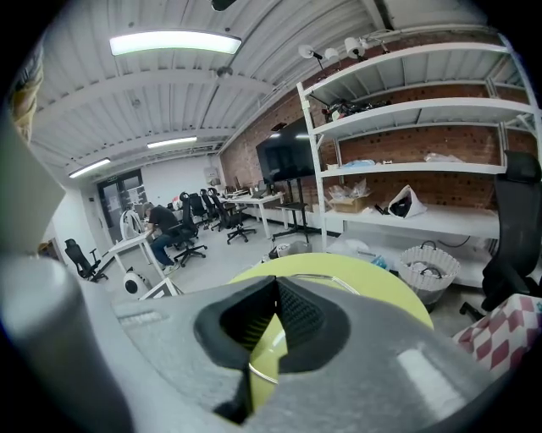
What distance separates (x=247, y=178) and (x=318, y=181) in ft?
8.76

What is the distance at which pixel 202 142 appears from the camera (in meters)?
3.50

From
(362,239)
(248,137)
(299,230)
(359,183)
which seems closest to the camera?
(359,183)

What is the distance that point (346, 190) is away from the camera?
117.7 centimetres

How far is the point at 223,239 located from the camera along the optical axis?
8.831 feet

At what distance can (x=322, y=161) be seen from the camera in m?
1.29

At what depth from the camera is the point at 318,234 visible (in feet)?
7.09

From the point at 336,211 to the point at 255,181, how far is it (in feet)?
8.08

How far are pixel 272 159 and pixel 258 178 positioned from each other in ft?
4.03

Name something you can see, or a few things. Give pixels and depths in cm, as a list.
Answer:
- table (364, 283): 29.6 cm

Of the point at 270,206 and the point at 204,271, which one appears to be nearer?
the point at 204,271

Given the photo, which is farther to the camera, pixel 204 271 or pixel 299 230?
pixel 299 230

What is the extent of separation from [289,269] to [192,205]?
463.2 cm

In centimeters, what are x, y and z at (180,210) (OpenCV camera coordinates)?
(-224.8, -5.1, 270.0)

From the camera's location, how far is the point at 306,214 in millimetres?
2353

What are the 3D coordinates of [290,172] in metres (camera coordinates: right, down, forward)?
(0.235, -0.563, 1.770)

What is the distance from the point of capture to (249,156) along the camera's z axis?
3167 millimetres

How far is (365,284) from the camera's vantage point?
29.2cm
